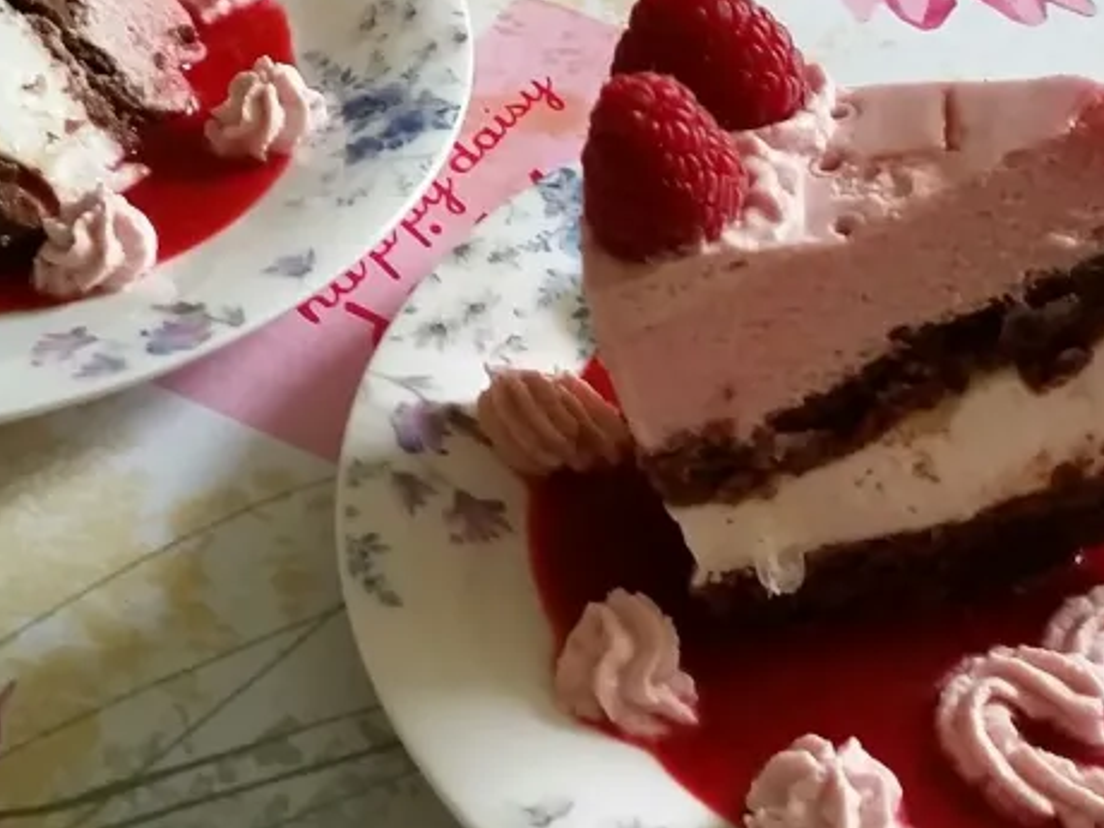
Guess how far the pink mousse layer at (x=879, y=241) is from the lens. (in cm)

39.1

